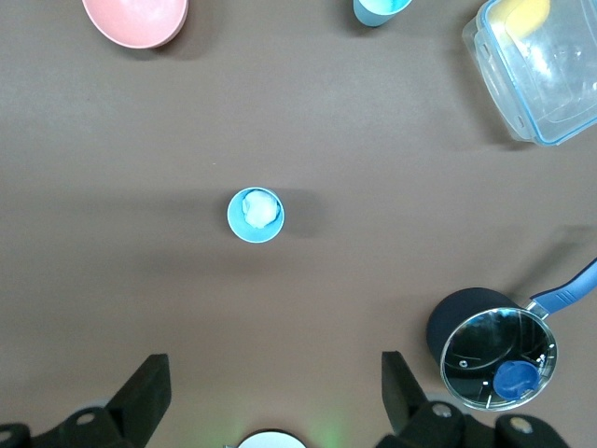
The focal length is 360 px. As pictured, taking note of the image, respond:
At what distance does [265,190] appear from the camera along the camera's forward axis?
21.30 inches

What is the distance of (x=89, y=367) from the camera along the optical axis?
640 millimetres

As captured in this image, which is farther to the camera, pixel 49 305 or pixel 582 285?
pixel 49 305

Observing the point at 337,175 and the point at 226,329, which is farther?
the point at 226,329

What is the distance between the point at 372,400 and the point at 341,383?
6.8 centimetres

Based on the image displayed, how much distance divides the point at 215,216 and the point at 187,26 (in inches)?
10.90

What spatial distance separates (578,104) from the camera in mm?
471

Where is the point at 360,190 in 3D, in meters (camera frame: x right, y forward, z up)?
(0.093, 0.561, 0.054)

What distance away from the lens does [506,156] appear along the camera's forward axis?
0.546 m

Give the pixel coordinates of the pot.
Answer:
(495,359)

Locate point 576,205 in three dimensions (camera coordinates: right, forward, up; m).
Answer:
(0.433, 0.562, 0.031)

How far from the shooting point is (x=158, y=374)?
0.451ft

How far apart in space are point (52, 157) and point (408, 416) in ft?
2.067

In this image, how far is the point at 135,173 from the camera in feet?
1.834

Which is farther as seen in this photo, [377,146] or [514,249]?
[514,249]

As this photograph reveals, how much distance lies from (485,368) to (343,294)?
26.4cm

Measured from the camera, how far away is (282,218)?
1.740 ft

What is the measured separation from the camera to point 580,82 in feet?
1.537

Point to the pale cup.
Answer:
(256,215)
